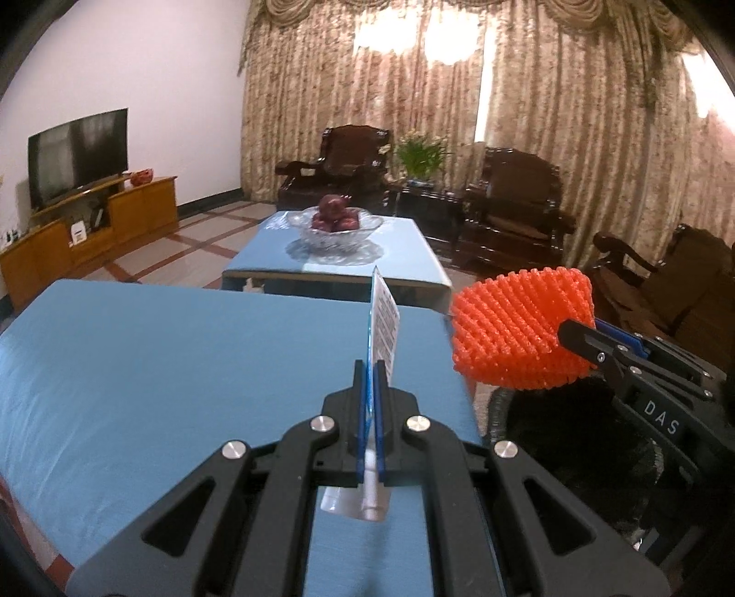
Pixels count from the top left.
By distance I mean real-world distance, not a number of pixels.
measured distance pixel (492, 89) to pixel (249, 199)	3.4 metres
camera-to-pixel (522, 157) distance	2.0 metres
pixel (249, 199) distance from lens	3.6 metres
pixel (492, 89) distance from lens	1.8 metres
